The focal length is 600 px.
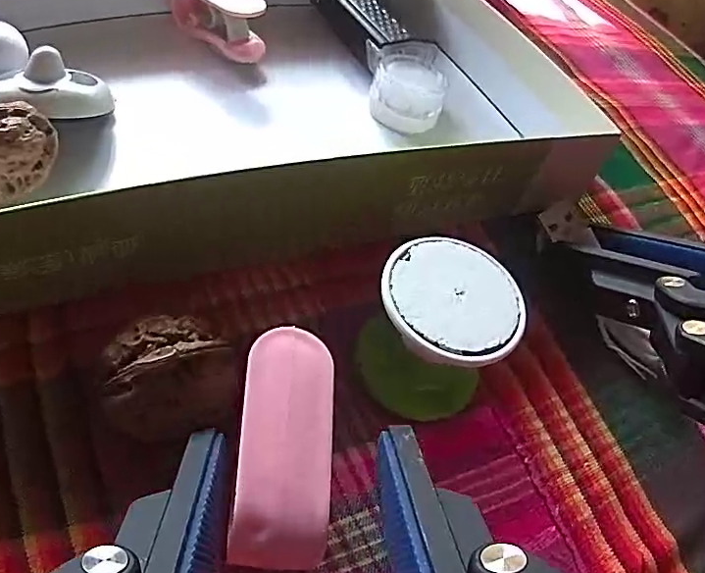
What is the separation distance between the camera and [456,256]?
0.14 metres

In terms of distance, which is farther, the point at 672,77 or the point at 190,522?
the point at 672,77

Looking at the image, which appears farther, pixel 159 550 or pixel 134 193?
pixel 134 193

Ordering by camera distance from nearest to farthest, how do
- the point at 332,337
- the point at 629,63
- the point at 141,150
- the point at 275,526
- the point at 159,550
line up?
the point at 159,550, the point at 275,526, the point at 332,337, the point at 141,150, the point at 629,63

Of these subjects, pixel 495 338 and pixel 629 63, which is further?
pixel 629 63

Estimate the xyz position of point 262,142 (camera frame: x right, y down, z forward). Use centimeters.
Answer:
(-2.9, -4.7, 19.3)

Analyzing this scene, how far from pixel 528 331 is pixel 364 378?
56mm

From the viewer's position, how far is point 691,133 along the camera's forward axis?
0.30 metres

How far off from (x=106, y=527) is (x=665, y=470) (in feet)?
0.49

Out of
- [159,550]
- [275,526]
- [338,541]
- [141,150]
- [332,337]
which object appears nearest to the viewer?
[159,550]

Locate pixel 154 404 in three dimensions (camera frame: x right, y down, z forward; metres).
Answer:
(-0.041, 0.024, 0.118)

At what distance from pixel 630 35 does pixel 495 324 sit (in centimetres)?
34.9

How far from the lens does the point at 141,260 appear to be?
5.40 inches

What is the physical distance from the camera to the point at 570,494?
143 mm

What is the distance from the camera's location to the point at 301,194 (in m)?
0.14

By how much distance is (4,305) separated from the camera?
0.13 meters

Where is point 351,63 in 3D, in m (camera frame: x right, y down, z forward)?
(0.001, -0.092, 0.238)

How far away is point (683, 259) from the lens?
0.16 meters

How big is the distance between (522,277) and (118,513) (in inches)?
5.33

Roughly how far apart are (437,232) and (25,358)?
12.5 centimetres

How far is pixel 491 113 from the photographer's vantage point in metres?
0.24

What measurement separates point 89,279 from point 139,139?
0.07 meters

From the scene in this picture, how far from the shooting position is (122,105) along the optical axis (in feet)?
0.62
